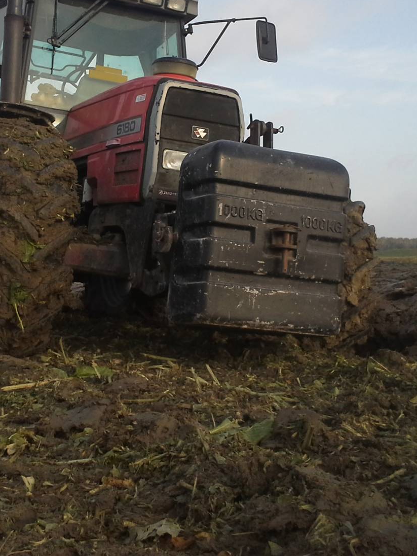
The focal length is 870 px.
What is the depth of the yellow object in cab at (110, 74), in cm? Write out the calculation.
Edges: (87, 71), (128, 78)
Physical span: about 30.5 cm
Span in pixels = sqrt((128 - 87)^2 + (78 - 71)^2) = 42 px
Distance = focal length * physical span / span in pixels = 870 * 30.5 / 42 = 631.8 cm
